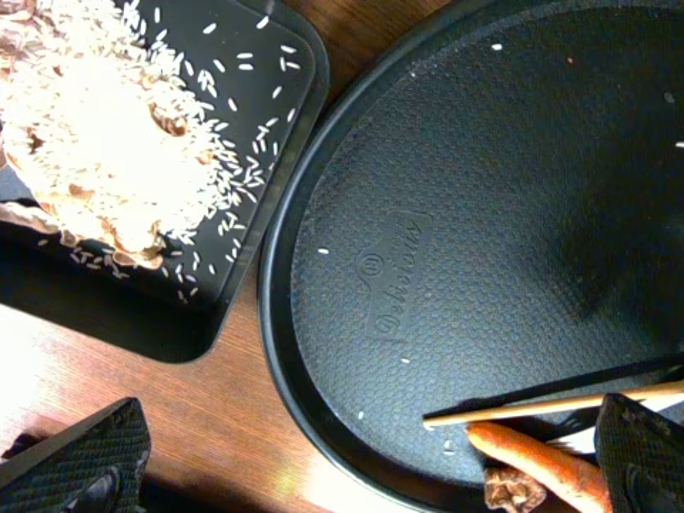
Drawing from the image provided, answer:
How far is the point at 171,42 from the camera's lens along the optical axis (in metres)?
0.220

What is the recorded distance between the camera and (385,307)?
0.917ft

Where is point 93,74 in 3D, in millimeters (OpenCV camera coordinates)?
(-115, -84, 222)

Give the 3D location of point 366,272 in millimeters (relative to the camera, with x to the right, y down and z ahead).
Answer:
(15, 10, 271)

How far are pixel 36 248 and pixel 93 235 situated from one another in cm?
4.1

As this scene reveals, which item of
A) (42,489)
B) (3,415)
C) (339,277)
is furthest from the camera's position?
(3,415)

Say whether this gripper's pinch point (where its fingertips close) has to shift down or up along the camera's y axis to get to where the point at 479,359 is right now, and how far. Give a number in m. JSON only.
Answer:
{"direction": "down", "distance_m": 0.033}

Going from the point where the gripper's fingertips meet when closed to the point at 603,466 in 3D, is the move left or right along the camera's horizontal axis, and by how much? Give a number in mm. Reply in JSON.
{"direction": "right", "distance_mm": 47}

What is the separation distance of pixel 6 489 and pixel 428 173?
0.214m

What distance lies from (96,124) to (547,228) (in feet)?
0.786

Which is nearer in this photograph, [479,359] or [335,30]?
[335,30]

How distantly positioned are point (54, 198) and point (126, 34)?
0.090 m

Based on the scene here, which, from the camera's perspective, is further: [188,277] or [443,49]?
[188,277]

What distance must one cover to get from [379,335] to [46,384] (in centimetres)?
22.4

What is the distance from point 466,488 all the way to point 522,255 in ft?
0.636

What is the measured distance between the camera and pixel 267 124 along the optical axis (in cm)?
23.7

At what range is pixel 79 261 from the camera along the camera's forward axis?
272 millimetres

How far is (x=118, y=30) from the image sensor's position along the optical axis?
0.714 ft

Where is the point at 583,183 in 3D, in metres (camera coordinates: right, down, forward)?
(0.131, -0.040, 0.241)

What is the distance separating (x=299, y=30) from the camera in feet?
0.715

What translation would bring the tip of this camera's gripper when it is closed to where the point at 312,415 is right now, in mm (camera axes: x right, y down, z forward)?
(-25, 71, 211)

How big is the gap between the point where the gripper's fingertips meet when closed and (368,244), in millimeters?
173

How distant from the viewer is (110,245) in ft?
0.873

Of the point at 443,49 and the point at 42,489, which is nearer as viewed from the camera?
the point at 42,489

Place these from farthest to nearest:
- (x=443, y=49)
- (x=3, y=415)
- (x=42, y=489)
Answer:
1. (x=3, y=415)
2. (x=443, y=49)
3. (x=42, y=489)

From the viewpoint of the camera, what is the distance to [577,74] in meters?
0.218

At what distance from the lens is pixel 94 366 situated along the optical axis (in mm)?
311
